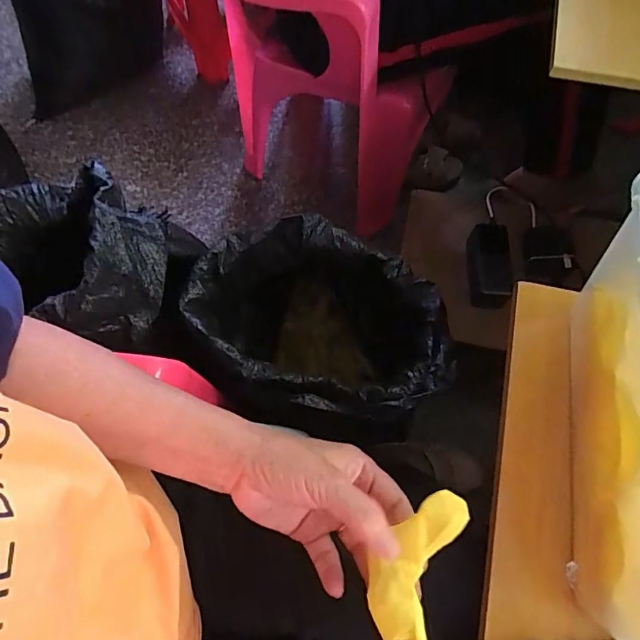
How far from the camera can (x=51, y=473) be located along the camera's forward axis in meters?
0.237

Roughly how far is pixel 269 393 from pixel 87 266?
22.1 cm

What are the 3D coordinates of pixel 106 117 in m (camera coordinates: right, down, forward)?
(-0.552, -0.523, 1.197)

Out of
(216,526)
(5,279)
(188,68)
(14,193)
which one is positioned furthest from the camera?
(188,68)

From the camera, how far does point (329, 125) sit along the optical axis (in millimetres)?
1163

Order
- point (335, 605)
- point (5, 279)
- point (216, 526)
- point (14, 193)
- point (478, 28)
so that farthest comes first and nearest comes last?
point (478, 28)
point (14, 193)
point (216, 526)
point (335, 605)
point (5, 279)

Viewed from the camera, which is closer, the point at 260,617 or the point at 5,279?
the point at 5,279

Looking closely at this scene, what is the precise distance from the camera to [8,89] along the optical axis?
4.054ft

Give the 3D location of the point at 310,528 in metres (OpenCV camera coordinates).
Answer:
(-0.007, 0.148, 0.328)

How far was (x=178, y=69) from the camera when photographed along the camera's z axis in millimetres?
1266

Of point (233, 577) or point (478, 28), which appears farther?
point (478, 28)

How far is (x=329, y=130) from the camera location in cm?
116.7

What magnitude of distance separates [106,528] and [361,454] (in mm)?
167

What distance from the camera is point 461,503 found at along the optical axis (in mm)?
296

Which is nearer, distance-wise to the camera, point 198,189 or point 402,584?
point 402,584

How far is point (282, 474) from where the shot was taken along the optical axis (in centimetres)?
29.3

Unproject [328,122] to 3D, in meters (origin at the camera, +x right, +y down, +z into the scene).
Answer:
(0.020, -0.497, 1.164)

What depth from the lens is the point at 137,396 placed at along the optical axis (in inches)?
12.57

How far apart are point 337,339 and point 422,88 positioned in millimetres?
452

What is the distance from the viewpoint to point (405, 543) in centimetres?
28.3

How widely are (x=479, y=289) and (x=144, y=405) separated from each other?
0.582m

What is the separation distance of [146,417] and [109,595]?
103 millimetres
